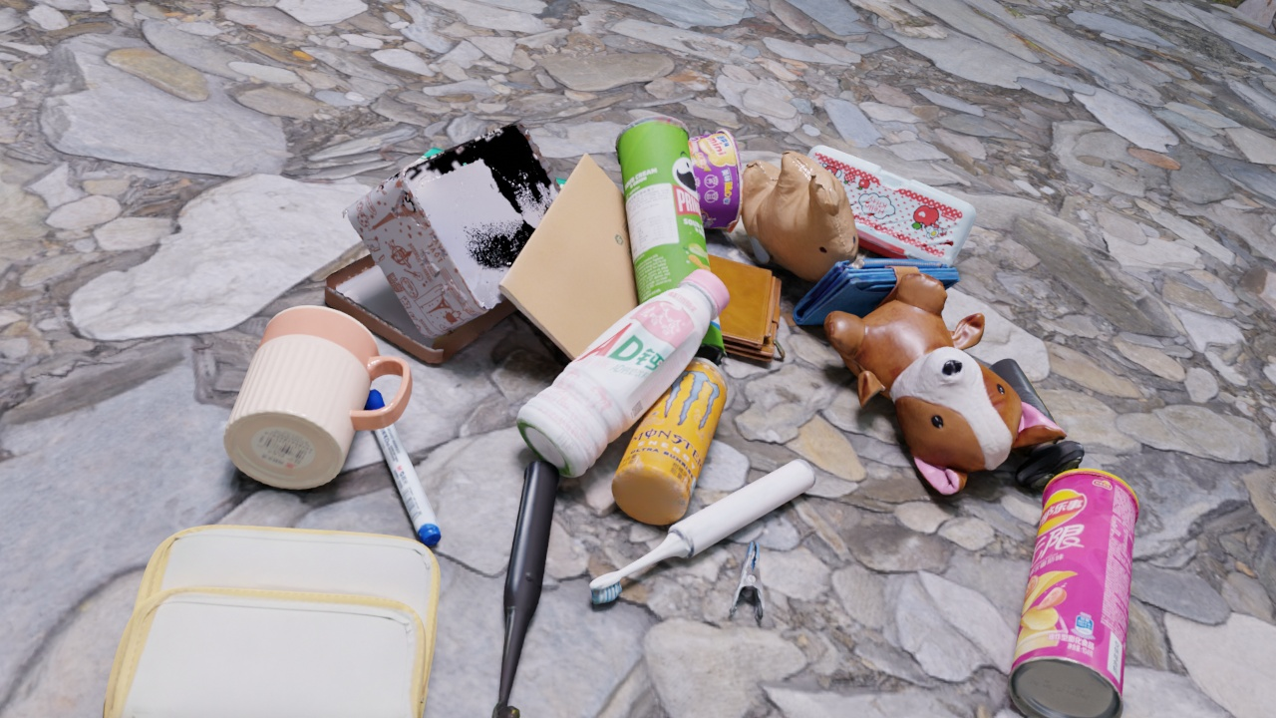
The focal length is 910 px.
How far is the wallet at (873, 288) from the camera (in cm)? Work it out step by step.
Edge pixels: (793, 311), (959, 277)
True span ≈ 16.7 cm
Apparent span = √((959 - 793)² + (311 - 277)²) = 169 px
Depth = focal length × true span / apparent span = 910 × 16.7 / 169 = 89.9 cm
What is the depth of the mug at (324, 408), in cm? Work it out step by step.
Edge pixels: (355, 319), (278, 488)
True span ≈ 13.0 cm
Apparent span = √((355 - 278)² + (488 - 319)²) = 186 px
Depth = focal length × true span / apparent span = 910 × 13.0 / 186 = 63.6 cm
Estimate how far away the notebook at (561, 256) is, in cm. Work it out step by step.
Edge pixels: (618, 186), (507, 299)
True span ≈ 14.1 cm
Apparent span = √((618 - 507)² + (299 - 186)²) = 158 px
Depth = focal length × true span / apparent span = 910 × 14.1 / 158 = 81.2 cm
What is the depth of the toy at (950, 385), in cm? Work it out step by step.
Edge pixels: (899, 270), (1052, 477)
True span ≈ 22.4 cm
Apparent span = √((1052 - 899)² + (477 - 270)²) = 257 px
Depth = focal length × true span / apparent span = 910 × 22.4 / 257 = 79.3 cm
